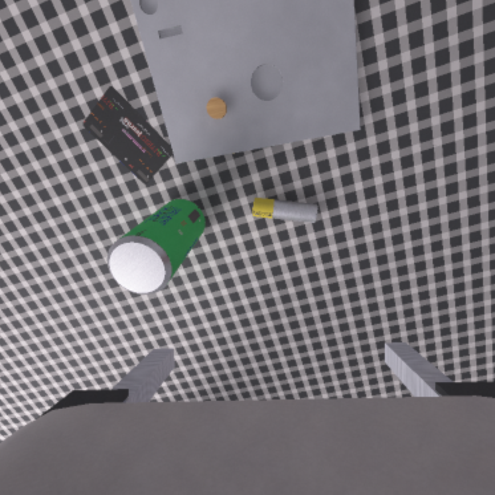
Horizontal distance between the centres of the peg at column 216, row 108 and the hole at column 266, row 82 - 5 cm
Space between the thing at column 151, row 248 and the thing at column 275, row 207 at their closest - 6 cm
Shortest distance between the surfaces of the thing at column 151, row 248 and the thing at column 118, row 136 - 3 cm
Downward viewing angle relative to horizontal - 68°
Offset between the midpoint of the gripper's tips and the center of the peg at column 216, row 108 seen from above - 13 cm
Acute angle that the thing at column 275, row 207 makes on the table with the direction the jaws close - 8°
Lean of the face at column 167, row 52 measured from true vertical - 90°
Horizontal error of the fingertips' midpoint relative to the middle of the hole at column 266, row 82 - 14 cm
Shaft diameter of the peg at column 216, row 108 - 2 cm
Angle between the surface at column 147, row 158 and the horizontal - 0°
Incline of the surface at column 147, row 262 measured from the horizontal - 0°
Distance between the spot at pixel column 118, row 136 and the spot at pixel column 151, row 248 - 17 cm
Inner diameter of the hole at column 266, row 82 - 3 cm
